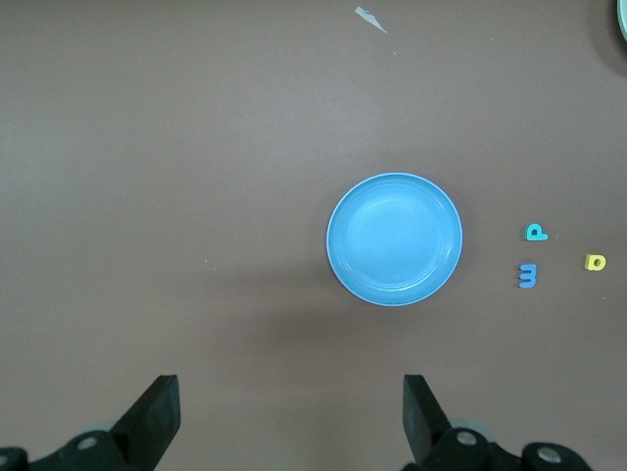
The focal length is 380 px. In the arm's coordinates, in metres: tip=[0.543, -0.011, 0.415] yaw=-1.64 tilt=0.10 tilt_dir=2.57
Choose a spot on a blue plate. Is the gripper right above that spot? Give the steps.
Blue plate: at (395, 226)
Spot straight below the gripper: (323, 232)
Gap right in the image ~ 0.108 m
Gap up in the image ~ 0.007 m
Image right, in the arm's axes = (cos(yaw), sin(yaw)) = (cos(-1.64), sin(-1.64)) = (-0.069, -0.998)
Image up, in the arm's axes = (-sin(yaw), cos(yaw)) = (0.998, -0.069)
Move = gap right * image right + gap up * image up = 0.108 * (-0.069, -0.998) + 0.007 * (0.998, -0.069) = (0.000, -0.108) m
New position = tip + move = (0.543, -0.011) + (0.000, -0.108) = (0.543, -0.119) m
Distance to move = sqrt(0.000**2 + (-0.108)**2) = 0.108 m
Lined up (within 0.02 m)? 0.108 >= 0.02, so no
